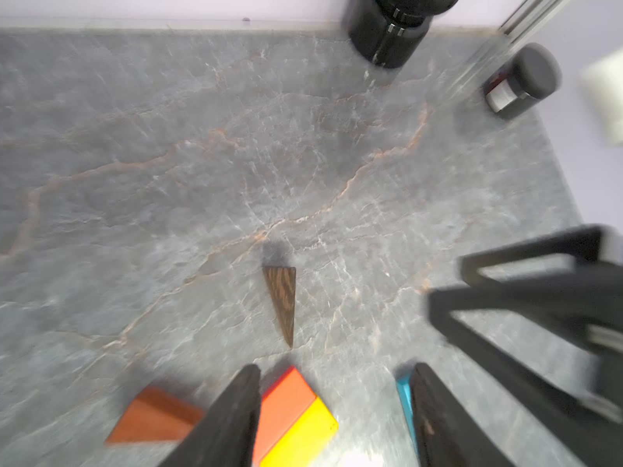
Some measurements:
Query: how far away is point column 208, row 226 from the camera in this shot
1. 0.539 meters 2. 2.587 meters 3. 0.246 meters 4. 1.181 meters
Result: 3.
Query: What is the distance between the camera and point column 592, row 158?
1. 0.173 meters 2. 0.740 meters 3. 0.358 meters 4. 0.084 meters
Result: 3.
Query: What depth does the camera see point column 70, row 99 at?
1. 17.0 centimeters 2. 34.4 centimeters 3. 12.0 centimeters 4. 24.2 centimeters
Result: 4.
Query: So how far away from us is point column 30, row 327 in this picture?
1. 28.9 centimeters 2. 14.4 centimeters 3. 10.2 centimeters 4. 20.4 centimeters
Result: 4.
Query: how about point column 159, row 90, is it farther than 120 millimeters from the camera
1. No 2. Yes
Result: 2.
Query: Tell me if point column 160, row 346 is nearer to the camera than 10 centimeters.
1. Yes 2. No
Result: 2.
